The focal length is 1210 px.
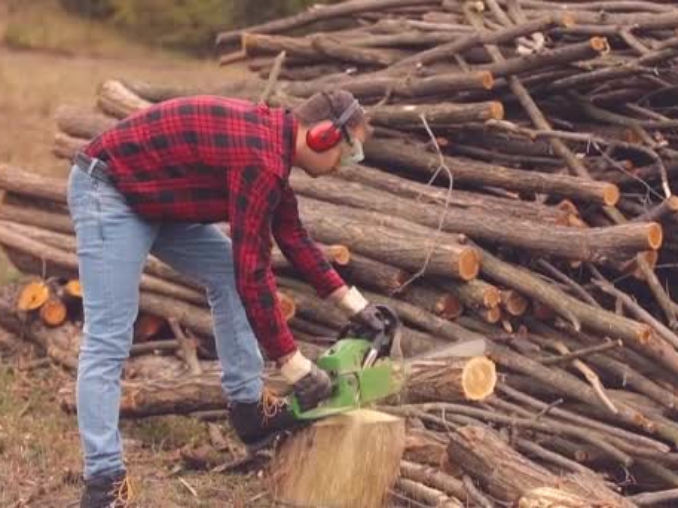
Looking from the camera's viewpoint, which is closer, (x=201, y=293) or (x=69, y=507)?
(x=69, y=507)

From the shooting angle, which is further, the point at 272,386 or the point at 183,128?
the point at 272,386

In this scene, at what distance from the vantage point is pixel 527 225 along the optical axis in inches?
245

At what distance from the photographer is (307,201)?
278 inches

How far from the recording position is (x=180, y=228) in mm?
5175

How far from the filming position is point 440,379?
18.0ft

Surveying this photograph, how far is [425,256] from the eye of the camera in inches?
242

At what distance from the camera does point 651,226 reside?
579 cm

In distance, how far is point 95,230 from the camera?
4.78m

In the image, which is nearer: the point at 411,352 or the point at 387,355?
the point at 387,355

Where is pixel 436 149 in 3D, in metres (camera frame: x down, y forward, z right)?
(-0.61, 7.11, 0.57)

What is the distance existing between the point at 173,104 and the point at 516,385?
234 cm

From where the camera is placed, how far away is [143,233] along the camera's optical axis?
16.1ft

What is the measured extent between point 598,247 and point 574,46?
1356mm

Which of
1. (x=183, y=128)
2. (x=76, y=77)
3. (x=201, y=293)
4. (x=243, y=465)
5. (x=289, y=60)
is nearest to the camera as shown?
(x=183, y=128)

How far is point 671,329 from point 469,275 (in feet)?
3.66

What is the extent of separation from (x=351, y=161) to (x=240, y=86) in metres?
4.06

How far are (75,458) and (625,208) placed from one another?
3.24 m

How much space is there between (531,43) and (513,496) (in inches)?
140

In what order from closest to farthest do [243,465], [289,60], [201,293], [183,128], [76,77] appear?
[183,128], [243,465], [201,293], [289,60], [76,77]

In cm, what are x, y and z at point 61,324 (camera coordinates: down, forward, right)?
(44, 765, -174)

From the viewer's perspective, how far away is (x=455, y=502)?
16.5 feet

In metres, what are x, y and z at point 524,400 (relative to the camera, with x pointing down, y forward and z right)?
(0.71, 5.85, 0.89)
